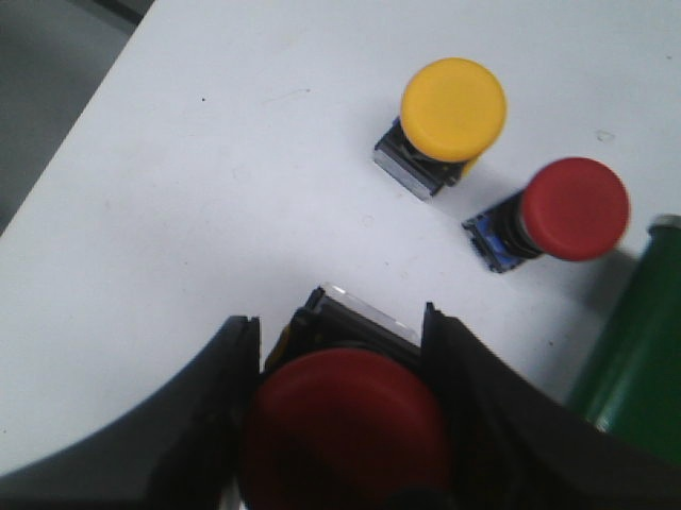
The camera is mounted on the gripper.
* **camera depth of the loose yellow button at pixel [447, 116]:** 18 cm.
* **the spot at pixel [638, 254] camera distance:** 26 cm.
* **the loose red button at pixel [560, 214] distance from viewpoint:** 18 cm.
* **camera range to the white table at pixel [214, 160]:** 25 cm.
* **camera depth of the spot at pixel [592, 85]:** 27 cm.
